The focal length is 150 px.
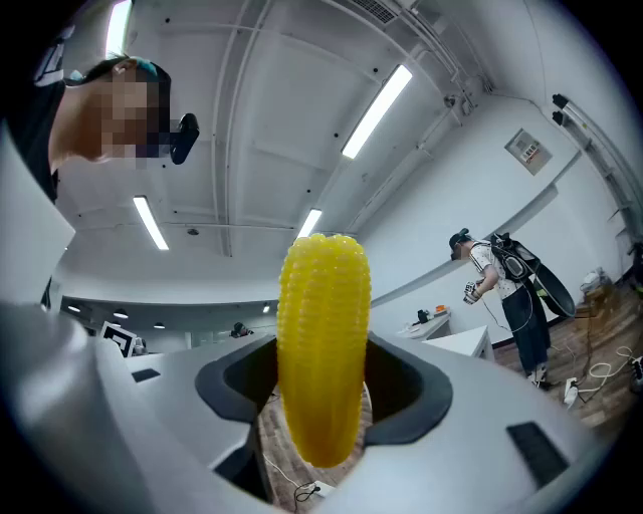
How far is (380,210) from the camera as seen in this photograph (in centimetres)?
301.2

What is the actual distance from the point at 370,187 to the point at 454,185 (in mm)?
1439

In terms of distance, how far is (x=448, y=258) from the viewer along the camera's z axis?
6.203 feet

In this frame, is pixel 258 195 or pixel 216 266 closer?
pixel 258 195

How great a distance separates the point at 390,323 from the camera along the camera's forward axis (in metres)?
2.923

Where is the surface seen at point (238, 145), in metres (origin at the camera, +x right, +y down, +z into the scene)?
(-1.112, -1.486, 1.599)

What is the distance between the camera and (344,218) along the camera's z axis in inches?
135.69

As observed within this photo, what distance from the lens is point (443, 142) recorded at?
1705mm

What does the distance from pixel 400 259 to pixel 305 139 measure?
2562mm

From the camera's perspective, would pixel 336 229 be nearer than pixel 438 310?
No

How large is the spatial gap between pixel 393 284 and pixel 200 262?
4.631 meters

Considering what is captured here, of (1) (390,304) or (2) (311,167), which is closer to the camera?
(2) (311,167)

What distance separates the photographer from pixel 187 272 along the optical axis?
3.122m

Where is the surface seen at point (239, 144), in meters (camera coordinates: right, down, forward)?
(-1.095, -1.494, 1.592)

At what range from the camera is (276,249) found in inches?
159.13

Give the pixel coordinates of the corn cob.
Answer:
[322,352]

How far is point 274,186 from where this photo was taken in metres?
2.455

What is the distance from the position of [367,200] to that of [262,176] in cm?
192.6
